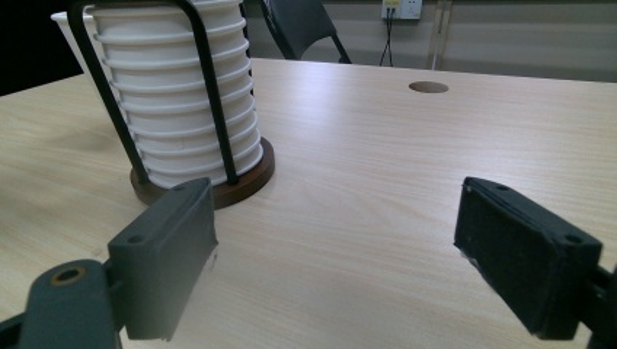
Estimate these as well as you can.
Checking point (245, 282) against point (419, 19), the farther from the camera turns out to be point (419, 19).
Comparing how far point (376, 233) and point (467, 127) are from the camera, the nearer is point (376, 233).
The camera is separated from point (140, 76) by 0.170 metres.
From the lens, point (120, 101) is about 0.188 metres away.
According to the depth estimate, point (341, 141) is 0.288 metres from the camera.
